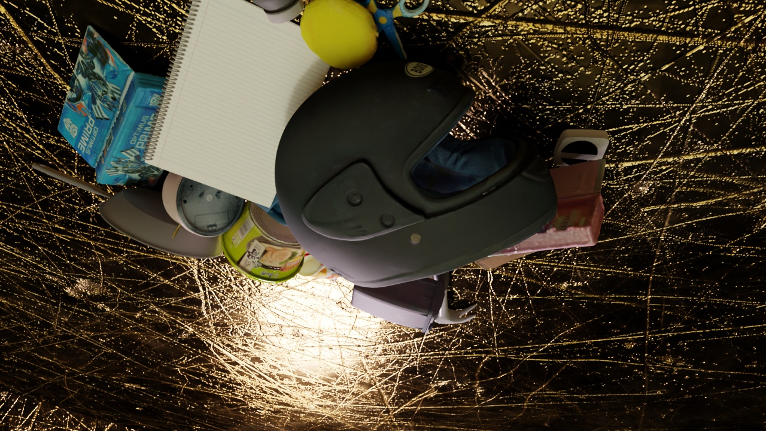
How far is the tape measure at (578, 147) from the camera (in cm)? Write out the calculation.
Edges: (554, 147), (607, 147)
Real size ≈ 7.1 cm
Apparent size = 607 − 554 = 53 px
Focal length ≈ 550 px
Depth = focal length × real size / apparent size = 550 × 7.1 / 53 = 73.7 cm
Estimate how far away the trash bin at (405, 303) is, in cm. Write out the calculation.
Edges: (351, 303), (445, 292)
Real size ≈ 17.5 cm
Apparent size = √((445 − 351)² + (303 − 292)²) = 95 px
Depth = focal length × real size / apparent size = 550 × 17.5 / 95 = 101.3 cm
